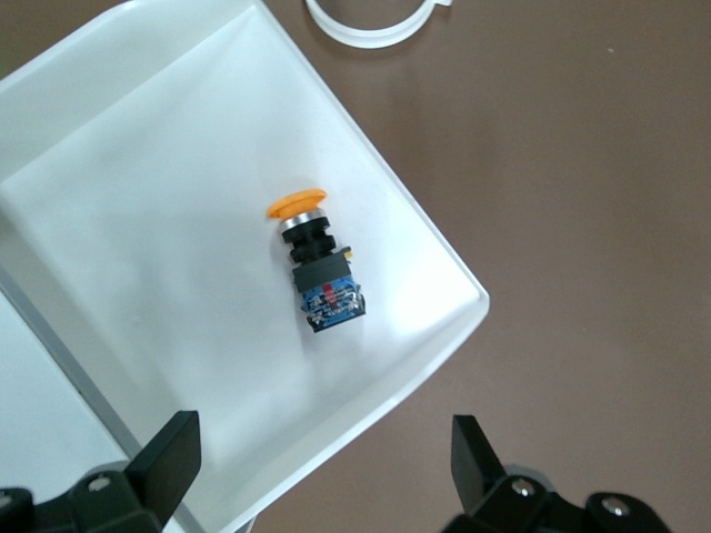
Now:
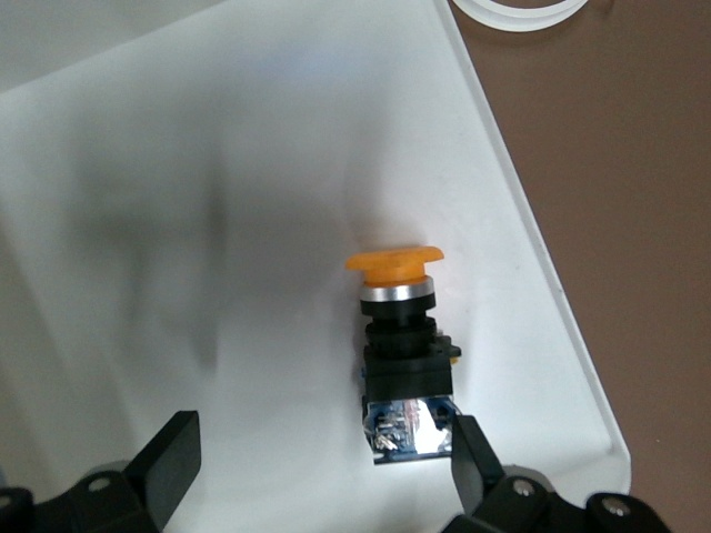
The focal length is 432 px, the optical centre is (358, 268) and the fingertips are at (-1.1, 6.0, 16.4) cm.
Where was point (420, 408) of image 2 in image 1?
[333, 288]
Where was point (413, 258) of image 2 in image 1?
[305, 196]
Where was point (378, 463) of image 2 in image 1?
[317, 331]
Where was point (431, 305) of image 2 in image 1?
[326, 225]
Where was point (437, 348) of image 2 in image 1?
[336, 250]
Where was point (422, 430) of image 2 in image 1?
[339, 302]
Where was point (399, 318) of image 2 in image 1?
[306, 235]
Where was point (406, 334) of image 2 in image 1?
[313, 245]
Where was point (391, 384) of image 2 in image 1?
[311, 277]
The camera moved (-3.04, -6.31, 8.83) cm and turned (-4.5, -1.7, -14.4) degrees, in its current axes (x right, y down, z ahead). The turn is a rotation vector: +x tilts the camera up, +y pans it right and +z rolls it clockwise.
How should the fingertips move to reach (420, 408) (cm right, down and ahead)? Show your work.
Match in image 1: (333, 288)
Lens distortion: small
Corrected for the turn = (333, 288) rotated by (4.5, 1.7, 14.4) degrees = (346, 249)
Parallax in y = 249 - 408 = -159 px
Pixels from centre = 249 - 268 = -19 px
Depth = (focal length * move down - pixels from centre * move ahead) / parallax = (432 * (-6.31) - (-19) * 8.83) / (-159) = (-2725.92 - (-167.77)) / (-159) = -2558.15 / (-159) = 16.1 cm
Right of the camera = (x - centre x) * depth / focal length = (420 - 358) * 16.1 / 432 = 2.3 cm
Down from the camera = (y - centre y) * depth / focal length = (408 - 268) * 16.1 / 432 = 5.2 cm
Offset = (right, down, depth) - fingertips = (2.3, 5.2, 16.1) - (-1.1, 6.0, 16.4) = (3.4, -0.8, -0.3) cm
If I closed now, would that point be between the fingertips? maybe
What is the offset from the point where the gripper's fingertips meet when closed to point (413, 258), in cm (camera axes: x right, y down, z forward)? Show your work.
Match in image 1: (305, 196)
Lens distortion: small
Corrected for the turn = (305, 196) rotated by (4.5, 1.7, 14.4) degrees = (341, 152)
Parallax in y = 152 - 258 = -106 px
Pixels from centre = 152 - 268 = -116 px
Depth = (focal length * move down - pixels from centre * move ahead) / parallax = (432 * (-6.31) - (-116) * 8.83) / (-106) = (-2725.92 - (-1024.28)) / (-106) = -1701.64 / (-106) = 16.1 cm
Right of the camera = (x - centre x) * depth / focal length = (413 - 358) * 16.1 / 432 = 2.0 cm
Down from the camera = (y - centre y) * depth / focal length = (258 - 268) * 16.1 / 432 = -0.4 cm
Offset = (right, down, depth) - fingertips = (2.0, -0.4, 16.1) - (-1.1, 6.0, 16.4) = (3.1, -6.4, -0.3) cm
If I closed now, would that point be between the fingertips? no
